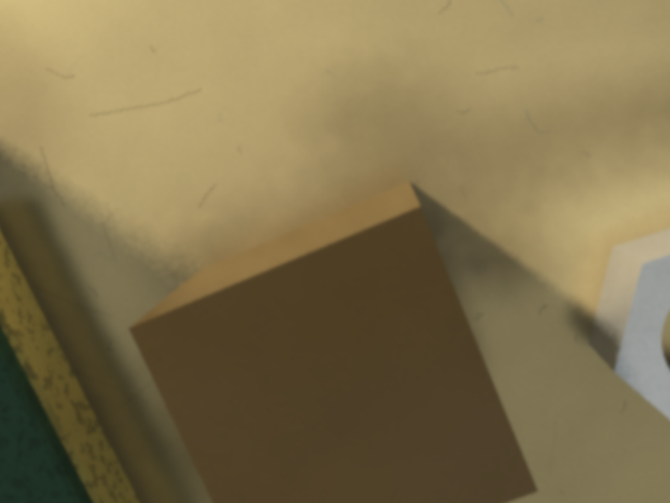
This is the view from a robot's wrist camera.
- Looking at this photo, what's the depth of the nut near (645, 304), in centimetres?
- About 15.4cm.
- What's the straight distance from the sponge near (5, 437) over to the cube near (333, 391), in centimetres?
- About 7.6cm.
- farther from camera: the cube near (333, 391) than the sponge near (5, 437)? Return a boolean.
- False
